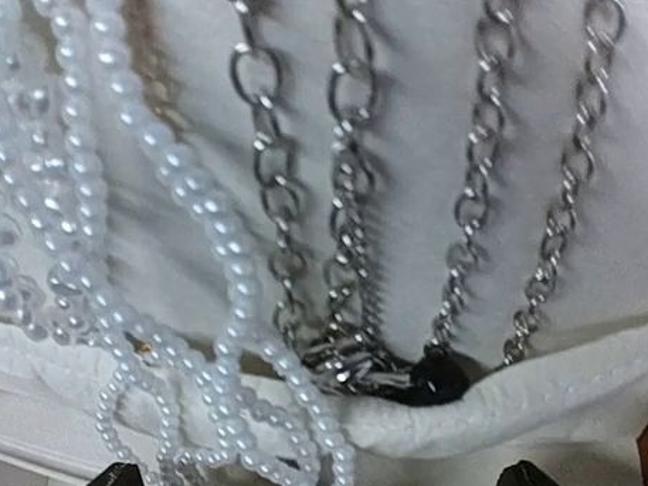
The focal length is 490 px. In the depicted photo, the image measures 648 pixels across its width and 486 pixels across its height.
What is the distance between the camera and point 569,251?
0.06 m

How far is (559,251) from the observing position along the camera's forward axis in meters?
0.06

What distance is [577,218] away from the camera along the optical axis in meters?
0.06

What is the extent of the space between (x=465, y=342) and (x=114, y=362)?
0.231ft

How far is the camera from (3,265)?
0.07 m

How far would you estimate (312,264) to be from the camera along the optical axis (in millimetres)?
74

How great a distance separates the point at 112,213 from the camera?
0.226 ft

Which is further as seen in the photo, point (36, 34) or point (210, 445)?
point (210, 445)

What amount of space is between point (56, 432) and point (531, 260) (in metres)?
0.15

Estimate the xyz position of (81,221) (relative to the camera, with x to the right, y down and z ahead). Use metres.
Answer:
(-0.036, -0.003, 0.065)

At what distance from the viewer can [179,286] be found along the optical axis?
7.9cm

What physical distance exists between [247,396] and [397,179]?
0.05 m

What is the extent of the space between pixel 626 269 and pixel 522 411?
0.103 feet

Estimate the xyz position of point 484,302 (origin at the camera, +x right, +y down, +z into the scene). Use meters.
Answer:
(0.025, 0.009, 0.074)

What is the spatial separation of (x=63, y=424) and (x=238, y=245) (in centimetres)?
11.6

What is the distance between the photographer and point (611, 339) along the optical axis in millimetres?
74

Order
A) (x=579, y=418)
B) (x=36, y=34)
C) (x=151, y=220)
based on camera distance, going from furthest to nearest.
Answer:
(x=579, y=418)
(x=151, y=220)
(x=36, y=34)

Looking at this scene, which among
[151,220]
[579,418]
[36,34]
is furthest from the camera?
[579,418]

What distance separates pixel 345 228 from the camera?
6.8cm

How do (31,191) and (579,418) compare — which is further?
(579,418)

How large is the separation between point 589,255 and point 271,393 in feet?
0.19

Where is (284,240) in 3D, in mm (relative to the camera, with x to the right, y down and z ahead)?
(-6, 0, 71)

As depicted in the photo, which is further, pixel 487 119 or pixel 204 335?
pixel 204 335
